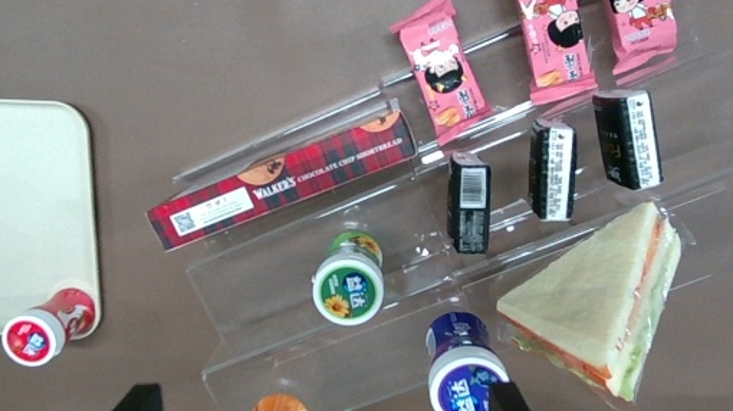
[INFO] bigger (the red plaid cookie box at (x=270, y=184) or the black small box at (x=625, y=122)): the red plaid cookie box
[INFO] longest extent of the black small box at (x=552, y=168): 0.076 meters
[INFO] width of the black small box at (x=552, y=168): 0.034 meters
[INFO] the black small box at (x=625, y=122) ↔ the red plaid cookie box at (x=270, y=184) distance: 0.286 meters
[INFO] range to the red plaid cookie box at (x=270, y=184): 0.472 meters
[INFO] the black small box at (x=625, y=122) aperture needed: 0.043 meters
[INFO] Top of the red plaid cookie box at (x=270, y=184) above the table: 0.112 meters
